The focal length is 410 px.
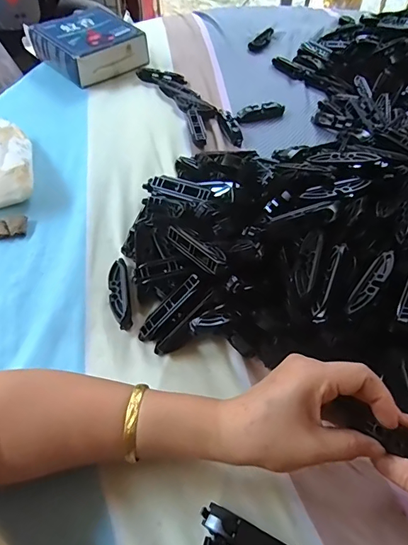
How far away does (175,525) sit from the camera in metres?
0.30

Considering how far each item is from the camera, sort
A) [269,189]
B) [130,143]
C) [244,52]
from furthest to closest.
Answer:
[244,52]
[130,143]
[269,189]

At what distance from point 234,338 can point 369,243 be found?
0.15m

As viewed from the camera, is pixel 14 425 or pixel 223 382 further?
pixel 223 382

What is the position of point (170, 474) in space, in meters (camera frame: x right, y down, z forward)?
(-0.025, 0.155, 0.319)

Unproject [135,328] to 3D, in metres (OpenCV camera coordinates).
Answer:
(-0.066, 0.054, 0.400)

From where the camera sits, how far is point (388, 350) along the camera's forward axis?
1.175ft

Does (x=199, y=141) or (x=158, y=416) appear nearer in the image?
(x=158, y=416)

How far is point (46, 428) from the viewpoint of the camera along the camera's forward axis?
0.903ft

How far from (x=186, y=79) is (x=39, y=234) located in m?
0.39

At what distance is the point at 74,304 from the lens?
0.41 meters

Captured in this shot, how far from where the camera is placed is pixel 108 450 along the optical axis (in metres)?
0.29

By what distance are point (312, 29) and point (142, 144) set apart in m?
0.53

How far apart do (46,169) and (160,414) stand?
388mm

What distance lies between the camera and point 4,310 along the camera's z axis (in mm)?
405

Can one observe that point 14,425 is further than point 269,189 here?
No

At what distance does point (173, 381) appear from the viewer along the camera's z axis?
364mm

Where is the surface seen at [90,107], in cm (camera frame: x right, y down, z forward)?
(-17.5, -25.4, 64.1)

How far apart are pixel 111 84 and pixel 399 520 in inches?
27.04

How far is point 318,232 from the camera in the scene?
0.38 meters

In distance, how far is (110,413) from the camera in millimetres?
284

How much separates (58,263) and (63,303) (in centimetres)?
5.5

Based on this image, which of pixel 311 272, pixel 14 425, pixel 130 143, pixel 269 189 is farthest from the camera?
pixel 130 143
